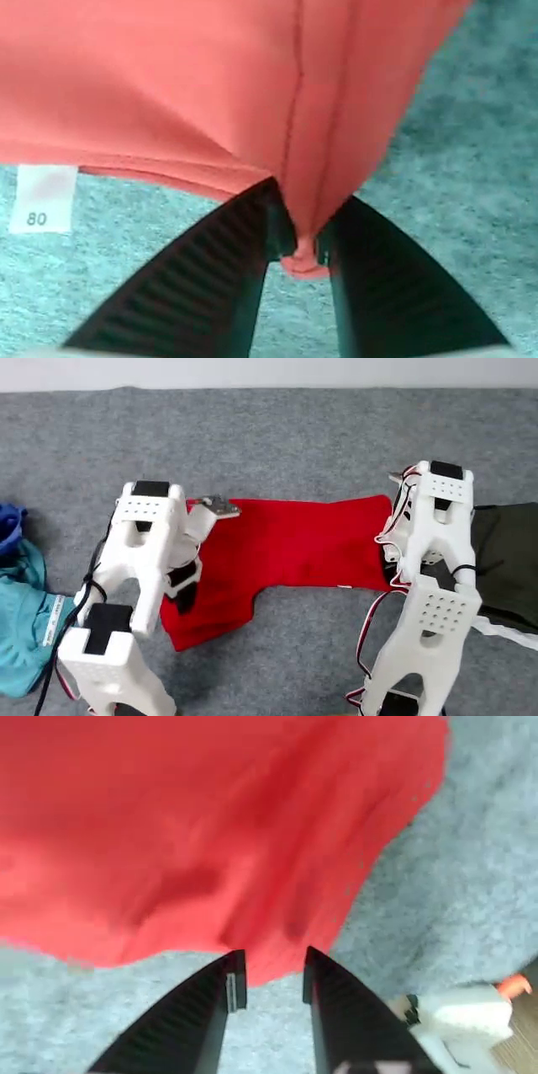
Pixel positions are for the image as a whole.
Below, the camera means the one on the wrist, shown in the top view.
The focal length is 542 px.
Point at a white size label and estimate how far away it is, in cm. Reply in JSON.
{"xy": [42, 198], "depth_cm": 15.6}
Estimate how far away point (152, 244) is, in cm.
16.8
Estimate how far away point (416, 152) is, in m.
0.122
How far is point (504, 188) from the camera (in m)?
0.127
